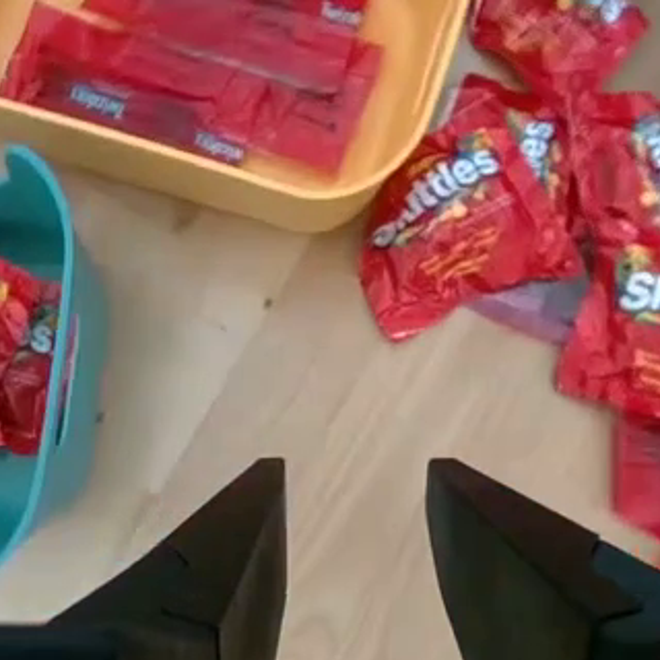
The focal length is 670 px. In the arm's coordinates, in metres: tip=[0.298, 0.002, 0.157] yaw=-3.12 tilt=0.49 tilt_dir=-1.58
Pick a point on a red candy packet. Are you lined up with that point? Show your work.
Red candy packet: at (566, 40)
Where the gripper would land: (319, 480)
Gap right in the image ~ 0.104 m
Gap up in the image ~ 0.183 m
Image right, in the arm's axes = (cos(yaw), sin(yaw)) = (cos(-3.12), sin(-3.12)) = (-1.000, -0.022)
Image up, in the arm's axes = (-sin(yaw), cos(yaw)) = (0.022, -1.000)
Move = gap right * image right + gap up * image up = 0.104 * (-1.000, -0.022) + 0.183 * (0.022, -1.000) = (-0.100, -0.185) m
Goal = tip + move = (0.298, 0.002) + (-0.100, -0.185) = (0.198, -0.183) m
Distance to move = sqrt((-0.100)**2 + (-0.185)**2) = 0.210 m
Lined up (within 0.02 m)? 0.210 >= 0.02, so no
